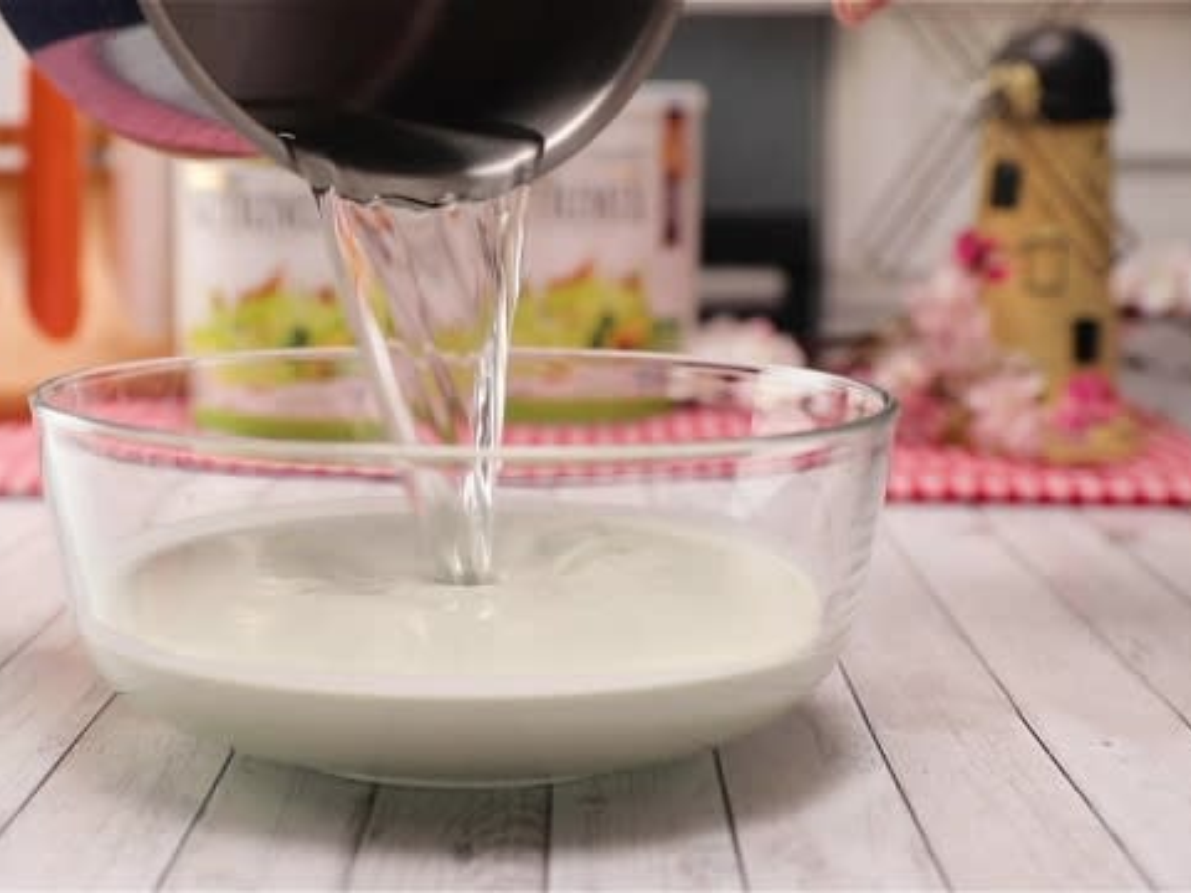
What's the physical length of the glass bowl @ (517, 663)? Tell me briefly.

Maybe 7.3 inches.

Depth of the glass bowl @ (517, 663) from the viewer? Tell me briefly.

28.8 inches or so.

